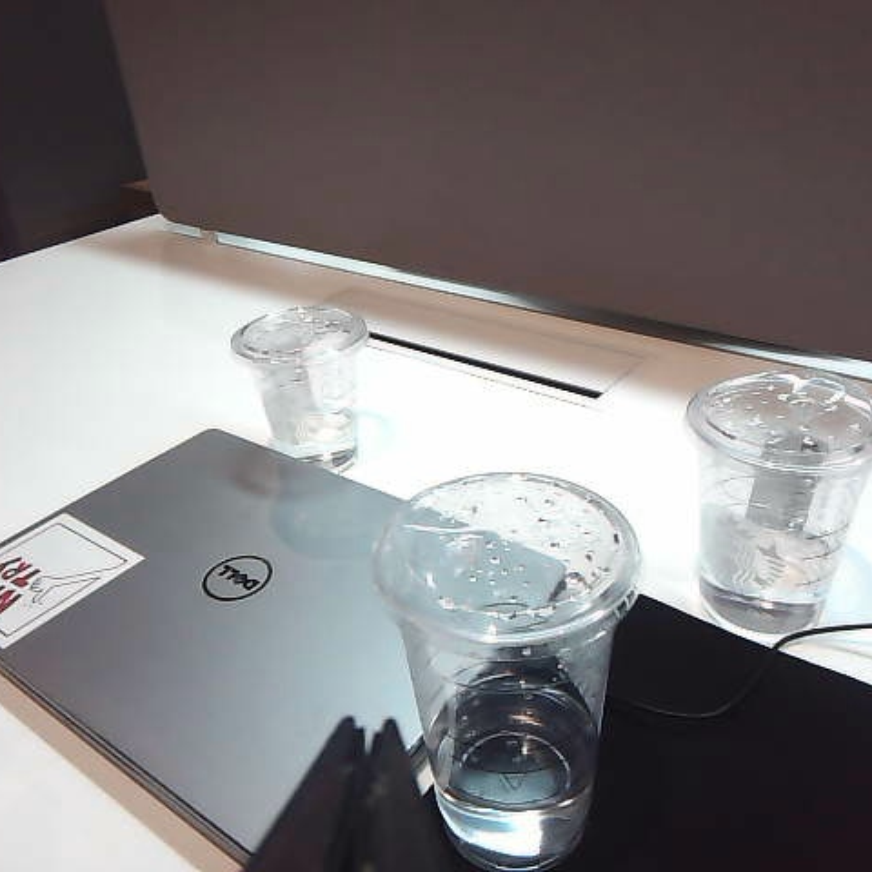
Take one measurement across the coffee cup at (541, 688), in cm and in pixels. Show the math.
Real size ≈ 15.1 cm
Opposite edges: (484, 475), (581, 832)
Size in pixels = sqrt((581 - 484)^2 + (832 - 475)^2) = 370 px
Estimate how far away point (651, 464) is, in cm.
60.3
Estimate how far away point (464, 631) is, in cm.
26.0
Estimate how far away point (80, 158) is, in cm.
351.9
